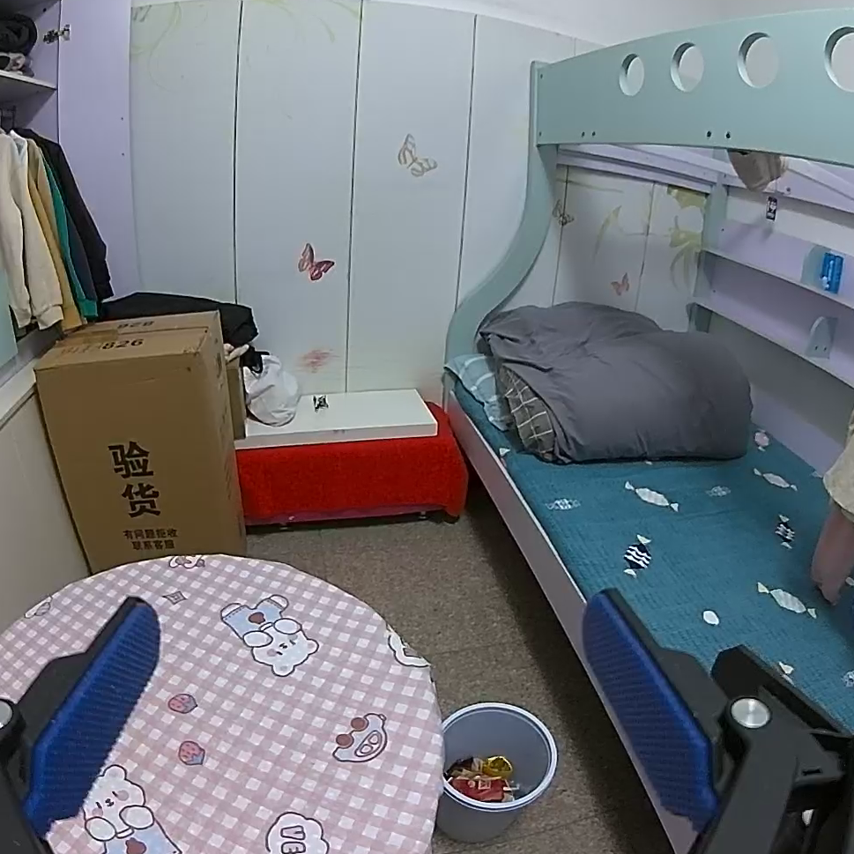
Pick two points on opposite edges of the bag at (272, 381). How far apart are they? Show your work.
Physical size ≈ 23.9 cm
Edge pixels: (272, 355), (272, 425)
Size in pixels = 425 − 355 = 70 px
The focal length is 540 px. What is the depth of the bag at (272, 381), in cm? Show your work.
Depth = focal length × physical size / size in pixels = 540 × 23.9 / 70 = 184.4 cm
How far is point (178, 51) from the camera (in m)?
1.358
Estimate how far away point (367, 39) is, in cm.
143.6
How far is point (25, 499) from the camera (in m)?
1.096
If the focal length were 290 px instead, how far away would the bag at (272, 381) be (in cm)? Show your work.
Depth = focal length × physical size / size in pixels = 290 × 23.9 / 70 = 99.0 cm
